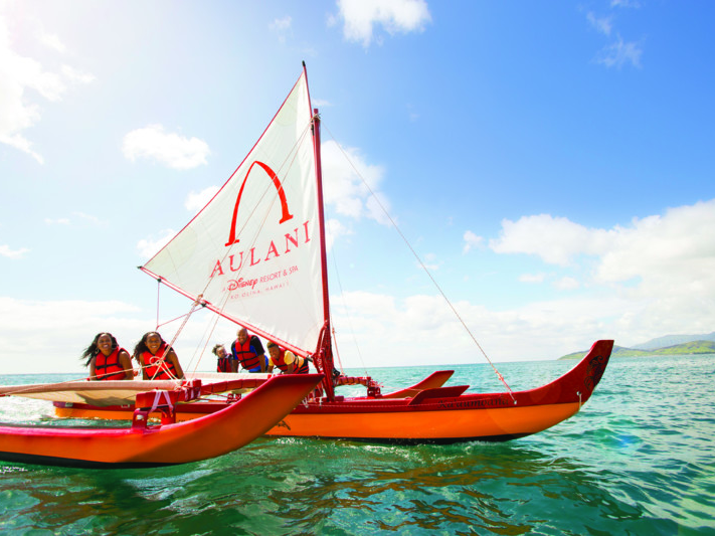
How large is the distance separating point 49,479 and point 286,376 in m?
4.62

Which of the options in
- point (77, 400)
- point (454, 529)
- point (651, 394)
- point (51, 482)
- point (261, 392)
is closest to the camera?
point (454, 529)

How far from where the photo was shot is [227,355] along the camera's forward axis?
13.0m

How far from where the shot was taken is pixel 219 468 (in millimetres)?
6650

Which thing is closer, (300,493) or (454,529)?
(454,529)

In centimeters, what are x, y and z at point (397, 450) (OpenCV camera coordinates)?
(79, 361, 758)

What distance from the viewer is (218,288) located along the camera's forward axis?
34.5 ft

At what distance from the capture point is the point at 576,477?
19.3 feet

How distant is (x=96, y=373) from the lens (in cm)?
889

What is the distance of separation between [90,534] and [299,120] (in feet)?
30.2

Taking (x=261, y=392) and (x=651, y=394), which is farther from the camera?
(x=651, y=394)

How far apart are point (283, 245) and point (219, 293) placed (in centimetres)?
247

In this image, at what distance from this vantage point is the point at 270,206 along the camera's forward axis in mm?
9967

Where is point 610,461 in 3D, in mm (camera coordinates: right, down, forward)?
(4503, 3440, 6816)

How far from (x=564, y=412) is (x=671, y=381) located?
23.7m

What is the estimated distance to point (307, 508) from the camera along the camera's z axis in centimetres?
472

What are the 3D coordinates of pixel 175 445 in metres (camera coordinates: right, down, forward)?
(-2.39, 2.33, 4.98)

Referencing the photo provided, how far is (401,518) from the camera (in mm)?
4457

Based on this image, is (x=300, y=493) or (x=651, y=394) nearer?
(x=300, y=493)

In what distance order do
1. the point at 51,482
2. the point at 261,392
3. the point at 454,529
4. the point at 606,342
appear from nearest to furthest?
the point at 454,529
the point at 261,392
the point at 51,482
the point at 606,342

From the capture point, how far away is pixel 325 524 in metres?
4.27

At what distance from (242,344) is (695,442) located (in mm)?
10894

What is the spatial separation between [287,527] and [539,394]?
5.16 m
